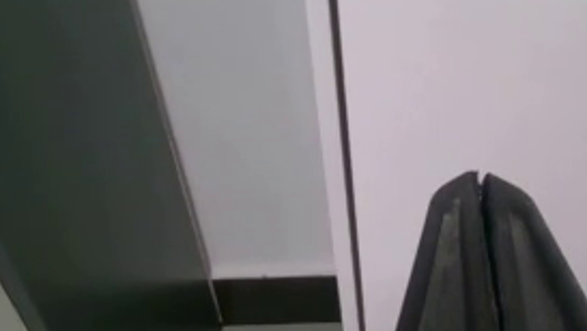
Operator: please estimate depth for the spot at <56, 188>
[inches] A rough figure will do. Just the number.
Robot: 19
Operator: Tell me how far into the scene the spot at <560, 170> sits, measured from the camera. [inches] A rough figure will do. Just the number.
Robot: 14
Operator: Let me know the depth of the spot at <29, 1>. [inches] A rough figure will do. Just the number.
Robot: 18
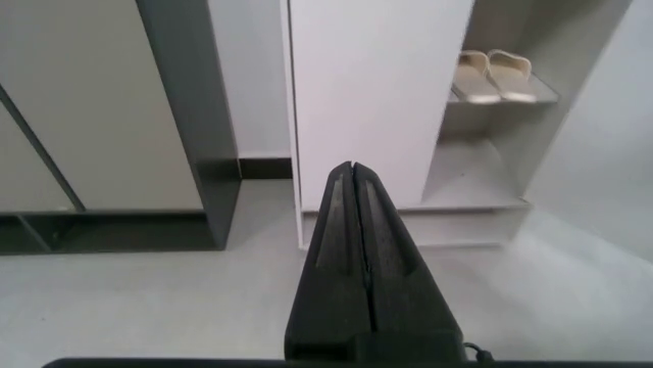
Operator: please estimate depth for the spot at <96, 243>
[inches] A rough figure will do. Just the number.
Robot: 31
Operator: Tell me how far into the scene the spot at <626, 173> sits, measured from the camera. [inches] A rough figure will do. Just the number.
Robot: 22
Operator: Let me know the depth of the spot at <608, 345>. [inches] A rough figure will do. Just the number.
Robot: 26
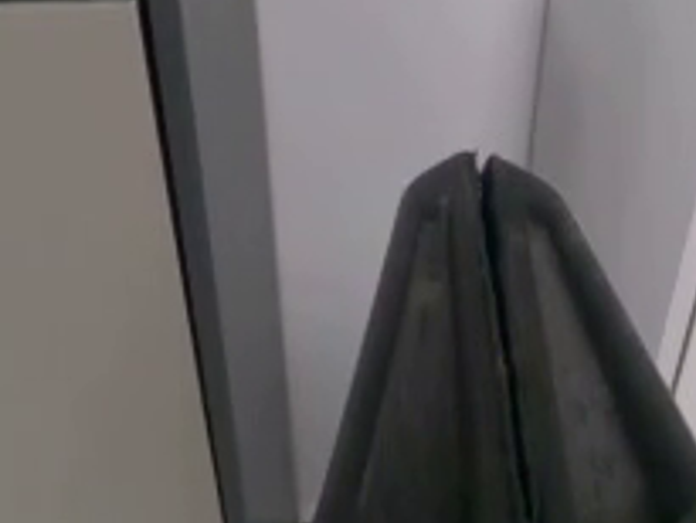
Operator: please estimate depth for the spot at <106, 327>
[inches] A rough figure will do. Just the number.
Robot: 17
Operator: Tell me how far into the scene the spot at <208, 348> sits, measured from the camera. [inches] A rough figure will do. Just the number.
Robot: 18
Operator: Let me know the depth of the spot at <66, 151>. [inches] A rough figure will do. Just the number.
Robot: 15
